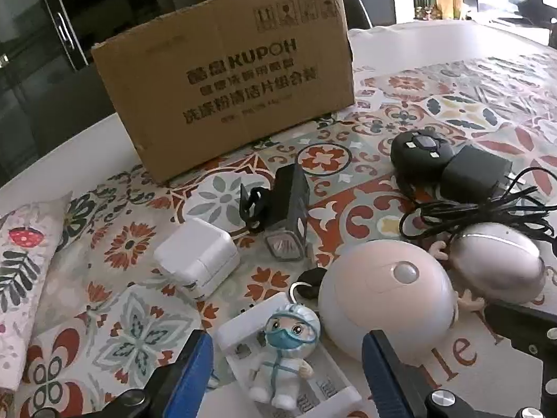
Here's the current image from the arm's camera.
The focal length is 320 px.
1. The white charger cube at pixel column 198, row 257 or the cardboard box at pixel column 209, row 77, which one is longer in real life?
cardboard box
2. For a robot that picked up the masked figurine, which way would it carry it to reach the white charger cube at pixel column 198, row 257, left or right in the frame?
left
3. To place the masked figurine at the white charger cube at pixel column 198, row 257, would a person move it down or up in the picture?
up
